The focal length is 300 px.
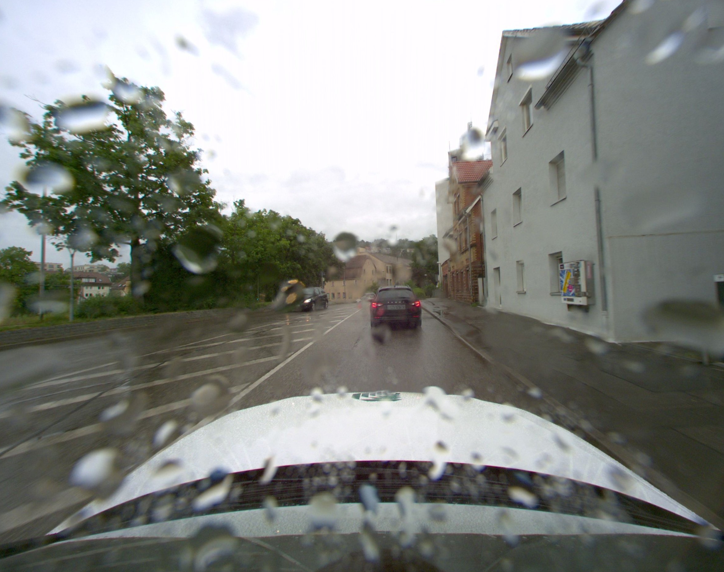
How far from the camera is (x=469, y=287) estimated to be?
20229mm

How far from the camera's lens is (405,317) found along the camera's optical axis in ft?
30.4

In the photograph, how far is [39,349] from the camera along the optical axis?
760 cm

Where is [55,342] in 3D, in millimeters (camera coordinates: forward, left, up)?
(8746, 8607, -1570)

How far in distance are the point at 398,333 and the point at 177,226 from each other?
12.7 metres

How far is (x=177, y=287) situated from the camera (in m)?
14.8

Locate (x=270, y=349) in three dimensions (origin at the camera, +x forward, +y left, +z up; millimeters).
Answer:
(7203, 2167, -1495)

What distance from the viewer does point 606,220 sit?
627 centimetres

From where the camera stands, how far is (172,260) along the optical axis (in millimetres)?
15030

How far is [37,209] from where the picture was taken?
42.5ft

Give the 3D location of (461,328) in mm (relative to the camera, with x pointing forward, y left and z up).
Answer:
(9270, -3132, -1306)

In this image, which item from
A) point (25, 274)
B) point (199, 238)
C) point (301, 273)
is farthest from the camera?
point (25, 274)

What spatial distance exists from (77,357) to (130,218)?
9789 millimetres

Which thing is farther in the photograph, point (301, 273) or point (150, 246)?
point (301, 273)

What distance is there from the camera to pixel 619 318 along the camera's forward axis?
6.10 metres

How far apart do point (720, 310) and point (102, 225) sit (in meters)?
20.6

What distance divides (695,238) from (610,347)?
2.97 metres

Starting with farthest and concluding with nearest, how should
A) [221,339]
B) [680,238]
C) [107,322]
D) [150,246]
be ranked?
1. [150,246]
2. [107,322]
3. [221,339]
4. [680,238]

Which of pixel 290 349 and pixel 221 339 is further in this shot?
pixel 221 339

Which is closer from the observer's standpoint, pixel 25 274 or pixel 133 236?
pixel 133 236

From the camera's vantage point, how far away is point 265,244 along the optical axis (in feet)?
63.8

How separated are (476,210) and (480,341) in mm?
13164

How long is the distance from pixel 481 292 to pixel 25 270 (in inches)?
2924
